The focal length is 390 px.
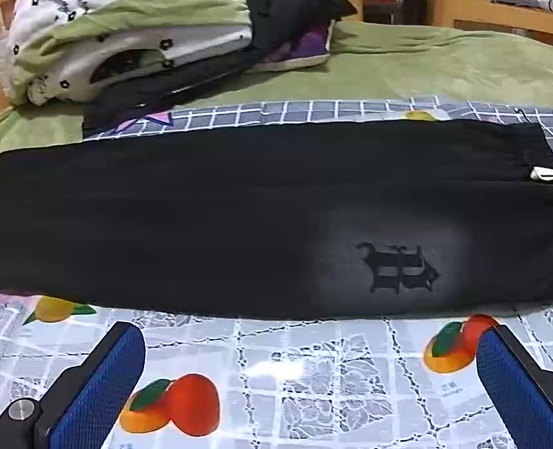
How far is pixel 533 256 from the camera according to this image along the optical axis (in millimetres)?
318

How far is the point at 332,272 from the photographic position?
0.335 m

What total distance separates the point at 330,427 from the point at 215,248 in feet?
0.637

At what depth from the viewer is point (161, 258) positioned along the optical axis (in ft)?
1.223

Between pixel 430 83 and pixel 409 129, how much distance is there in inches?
10.00

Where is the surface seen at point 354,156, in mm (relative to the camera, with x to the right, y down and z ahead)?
(98, -86, 485)

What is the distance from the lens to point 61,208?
1.484 ft

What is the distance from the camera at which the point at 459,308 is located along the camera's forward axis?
12.04 inches

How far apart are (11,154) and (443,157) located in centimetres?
73.2

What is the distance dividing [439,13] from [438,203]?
2.899 ft

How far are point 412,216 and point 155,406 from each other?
28.6 centimetres

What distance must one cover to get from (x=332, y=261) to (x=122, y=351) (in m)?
0.261

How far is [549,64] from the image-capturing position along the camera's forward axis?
2.580 feet

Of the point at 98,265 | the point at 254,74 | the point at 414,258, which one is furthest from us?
the point at 254,74

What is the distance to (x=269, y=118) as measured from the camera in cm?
61.2

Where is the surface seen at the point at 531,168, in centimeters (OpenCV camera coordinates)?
(32.5, -7.1, 42.5)

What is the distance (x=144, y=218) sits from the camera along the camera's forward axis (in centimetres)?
41.2

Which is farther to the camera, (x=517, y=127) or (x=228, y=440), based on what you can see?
(x=517, y=127)

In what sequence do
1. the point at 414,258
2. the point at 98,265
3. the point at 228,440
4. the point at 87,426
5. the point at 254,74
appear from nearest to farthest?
the point at 87,426
the point at 228,440
the point at 414,258
the point at 98,265
the point at 254,74

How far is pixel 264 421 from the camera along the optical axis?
0.258 meters

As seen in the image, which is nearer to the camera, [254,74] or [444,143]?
[444,143]

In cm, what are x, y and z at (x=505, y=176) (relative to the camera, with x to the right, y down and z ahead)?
(27.8, -5.7, 42.0)

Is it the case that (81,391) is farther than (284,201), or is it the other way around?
(284,201)
